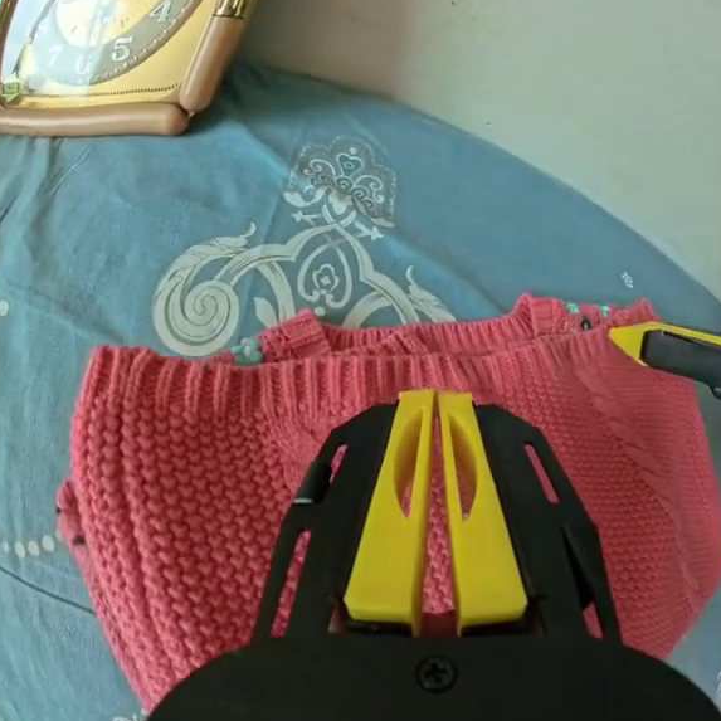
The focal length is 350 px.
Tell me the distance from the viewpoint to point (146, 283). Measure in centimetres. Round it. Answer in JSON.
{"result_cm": 29}
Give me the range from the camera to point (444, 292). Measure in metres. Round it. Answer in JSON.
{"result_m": 0.36}
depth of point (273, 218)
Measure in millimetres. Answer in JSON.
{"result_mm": 340}
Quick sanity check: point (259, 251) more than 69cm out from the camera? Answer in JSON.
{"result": false}
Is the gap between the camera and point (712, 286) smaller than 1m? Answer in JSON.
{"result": true}
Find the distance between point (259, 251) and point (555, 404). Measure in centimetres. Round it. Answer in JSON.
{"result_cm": 31}
